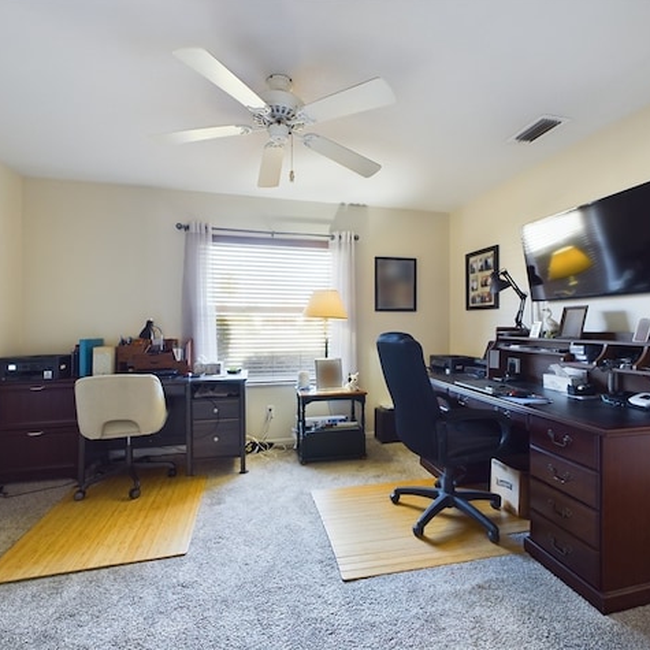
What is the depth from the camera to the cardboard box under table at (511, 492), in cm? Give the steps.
Opposite edges: (492, 460), (526, 517)
Actual size across the view ≈ 42.9 cm
Size in pixels = √((526 − 492)² + (517 − 460)²) = 66 px
Focal length ≈ 370 px
Distance = focal length × actual size / size in pixels = 370 × 42.9 / 66 = 240.5 cm
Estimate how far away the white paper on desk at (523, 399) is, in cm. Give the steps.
Opposite edges: (504, 399), (549, 399)
Actual size across the view ≈ 24.7 cm
Size in pixels = 549 − 504 = 45 px
Distance = focal length × actual size / size in pixels = 370 × 24.7 / 45 = 203.1 cm
